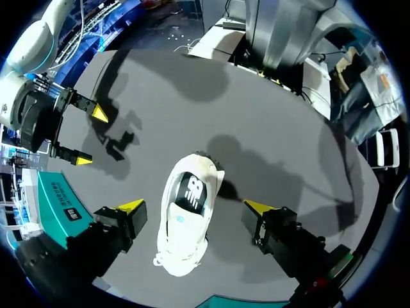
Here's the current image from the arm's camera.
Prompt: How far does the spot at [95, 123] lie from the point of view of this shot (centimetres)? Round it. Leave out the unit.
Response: 35

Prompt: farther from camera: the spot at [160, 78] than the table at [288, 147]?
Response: Yes.

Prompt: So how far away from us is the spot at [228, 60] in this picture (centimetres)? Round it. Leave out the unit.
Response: 55

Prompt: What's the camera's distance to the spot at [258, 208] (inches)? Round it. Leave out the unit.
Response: 3

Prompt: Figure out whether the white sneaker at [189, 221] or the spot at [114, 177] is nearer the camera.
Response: white sneaker at [189, 221]

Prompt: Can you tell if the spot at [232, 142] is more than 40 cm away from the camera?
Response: No.

